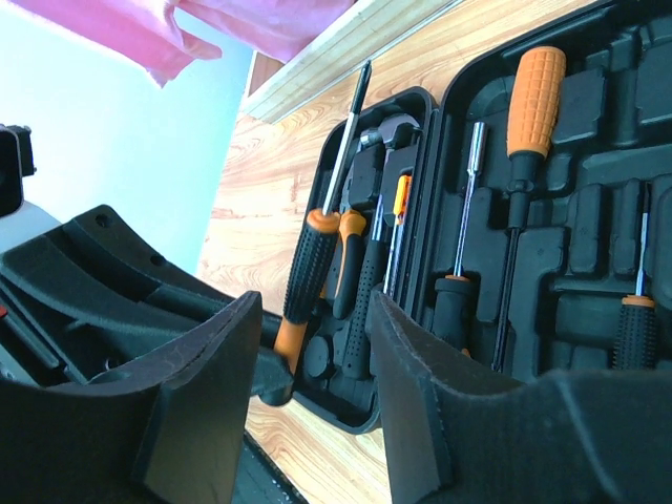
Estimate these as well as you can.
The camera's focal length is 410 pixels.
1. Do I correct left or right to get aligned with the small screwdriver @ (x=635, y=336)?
right
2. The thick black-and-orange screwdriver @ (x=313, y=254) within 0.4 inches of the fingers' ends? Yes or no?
no
